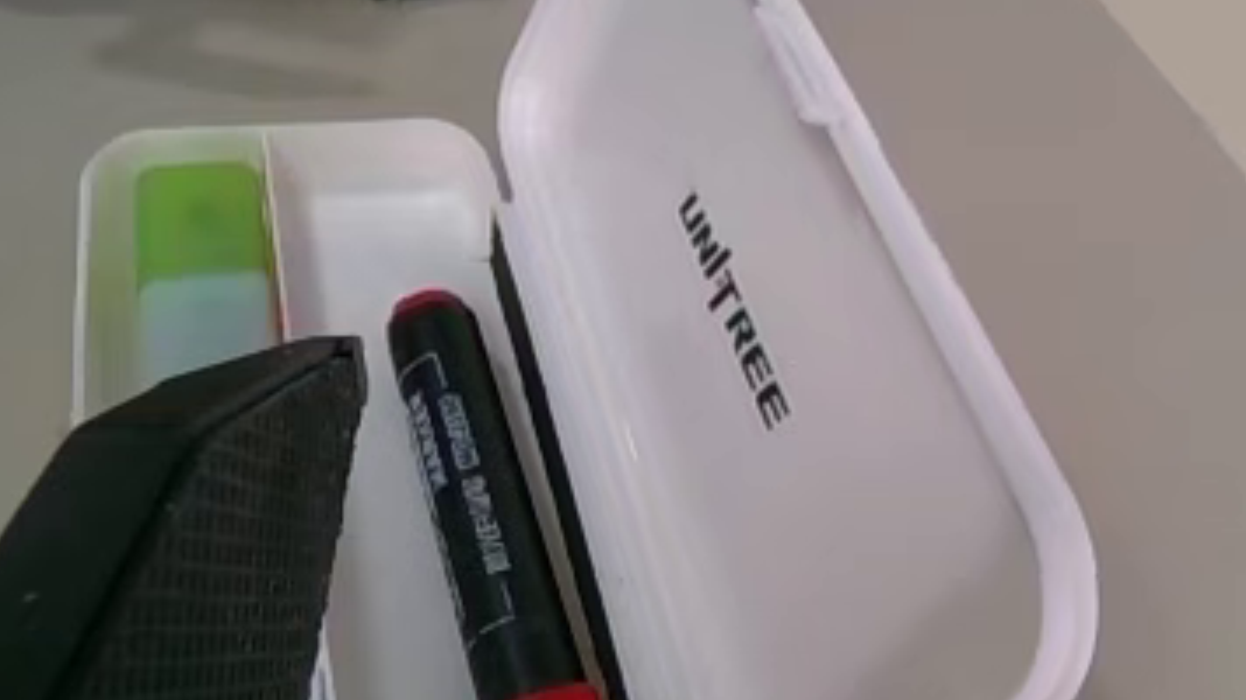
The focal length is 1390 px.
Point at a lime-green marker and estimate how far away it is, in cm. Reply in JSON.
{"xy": [201, 215], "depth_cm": 28.9}
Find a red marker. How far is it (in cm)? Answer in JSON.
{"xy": [537, 698], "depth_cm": 22.0}
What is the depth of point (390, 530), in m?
0.250
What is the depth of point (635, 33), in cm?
28.0
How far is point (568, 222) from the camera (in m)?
0.295
